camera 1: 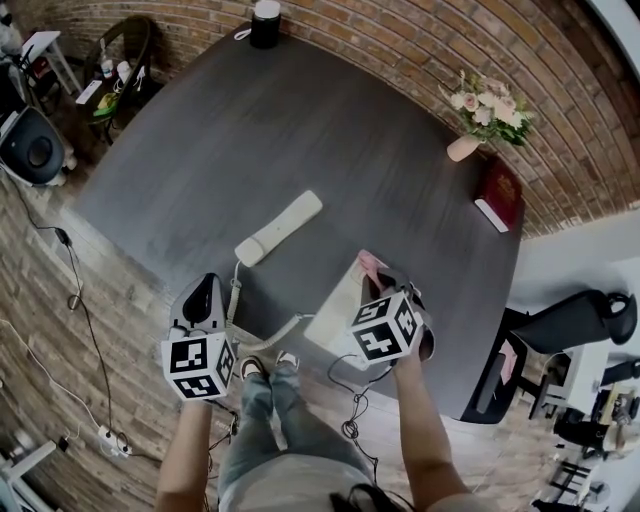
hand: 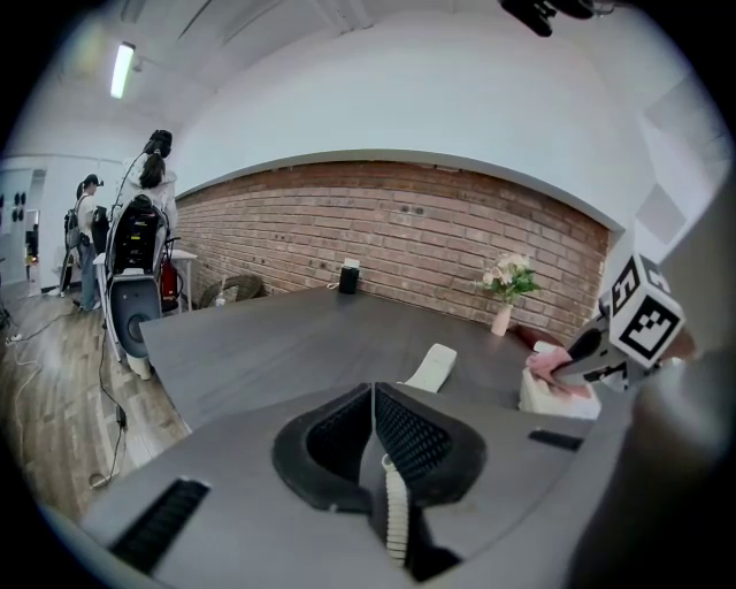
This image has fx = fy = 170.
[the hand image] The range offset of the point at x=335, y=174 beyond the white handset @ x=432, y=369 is 58 centimetres.
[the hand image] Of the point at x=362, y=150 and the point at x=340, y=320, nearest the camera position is the point at x=340, y=320.
